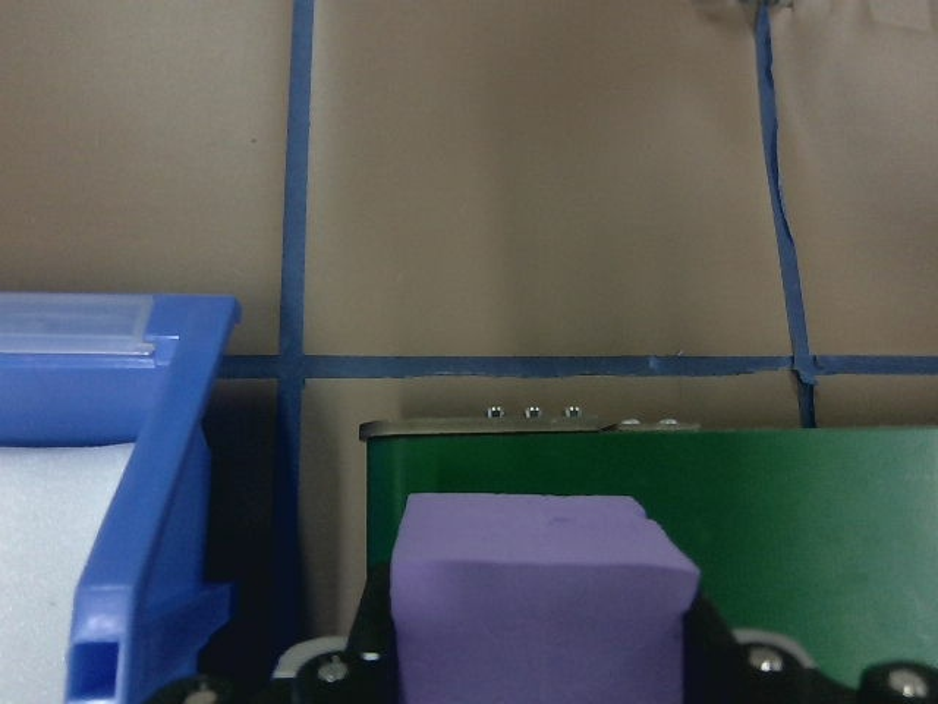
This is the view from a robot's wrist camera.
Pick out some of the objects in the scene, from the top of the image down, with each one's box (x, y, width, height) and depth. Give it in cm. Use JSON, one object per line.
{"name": "blue plastic bin", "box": [0, 293, 239, 411], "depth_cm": 21.6}
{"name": "green box", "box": [362, 424, 576, 261], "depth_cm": 23.9}

